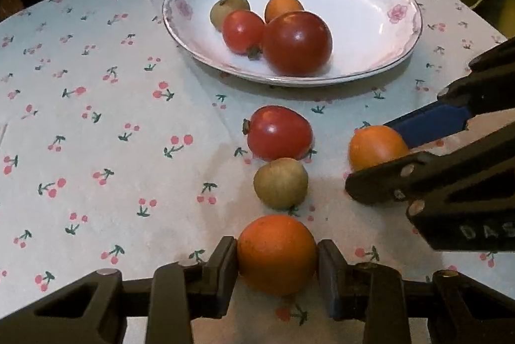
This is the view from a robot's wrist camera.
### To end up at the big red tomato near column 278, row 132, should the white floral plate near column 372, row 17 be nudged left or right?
left

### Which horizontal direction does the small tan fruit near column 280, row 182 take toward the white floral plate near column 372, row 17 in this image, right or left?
right

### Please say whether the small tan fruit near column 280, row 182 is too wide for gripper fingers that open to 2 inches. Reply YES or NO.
NO

